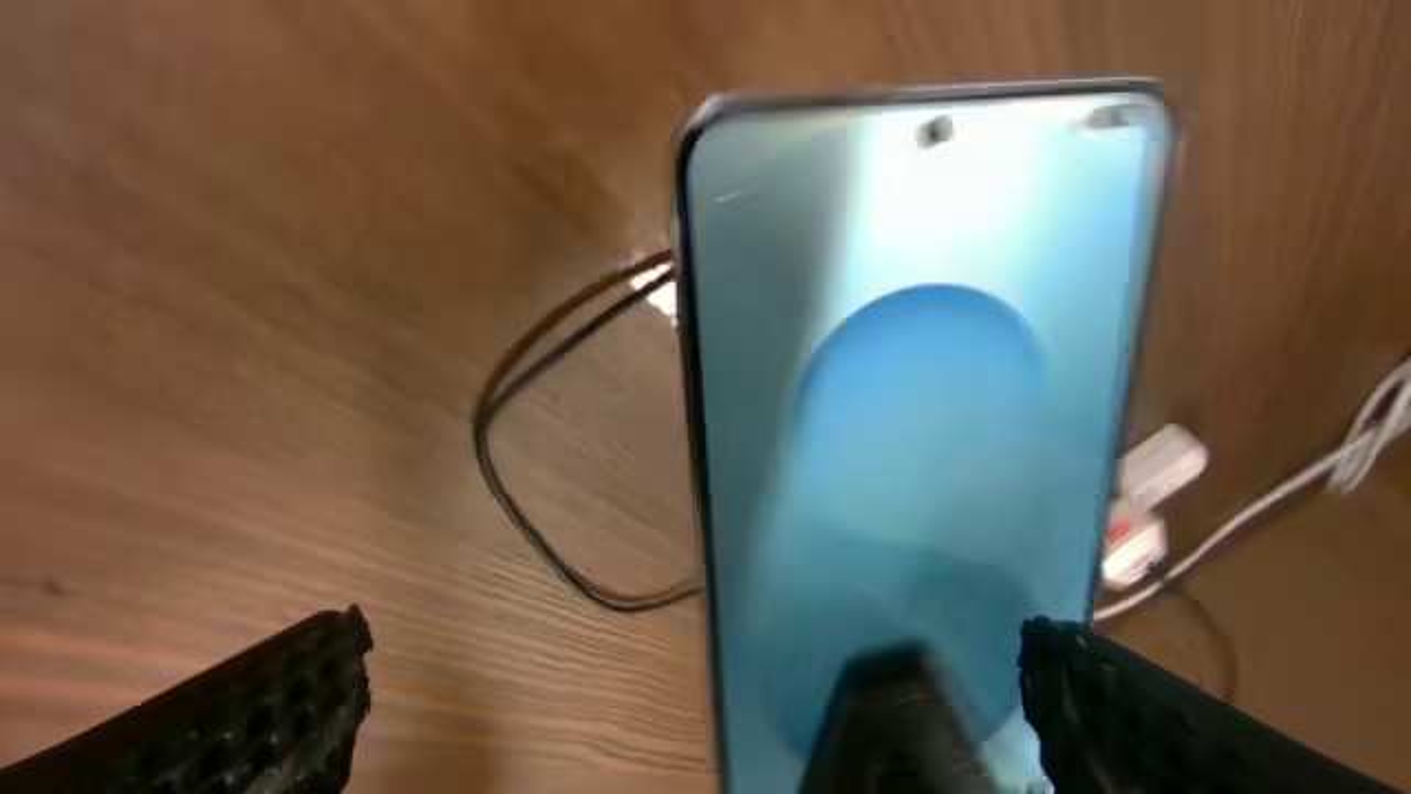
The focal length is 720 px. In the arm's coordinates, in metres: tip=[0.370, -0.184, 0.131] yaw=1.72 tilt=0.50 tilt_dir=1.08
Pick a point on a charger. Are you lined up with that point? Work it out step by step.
Charger: pixel (536, 545)
Spot straight below the gripper: (489, 190)
Gap right in the picture ≈ -0.011 m (measured parallel to the ground, though from here the point appears right of the landing spot)
Gap up in the picture ≈ -0.157 m
Picture right, in the arm's axes = (cos(yaw), sin(yaw)) = (cos(1.72), sin(1.72)) = (-0.149, 0.989)
Picture up, in the arm's axes = (-sin(yaw), cos(yaw)) = (-0.989, -0.149)
Move = gap right × picture right + gap up × picture up = -0.011 × (-0.149, 0.989) + (-0.157) × (-0.989, -0.149) = (0.157, 0.013) m
Target = tip + move = (0.370, -0.184) + (0.157, 0.013) = (0.527, -0.171) m
Length of the move = √(0.157² + 0.013²) = 0.158 m
Lined up (within 0.02 m)? 0.158 ≥ 0.02, so no
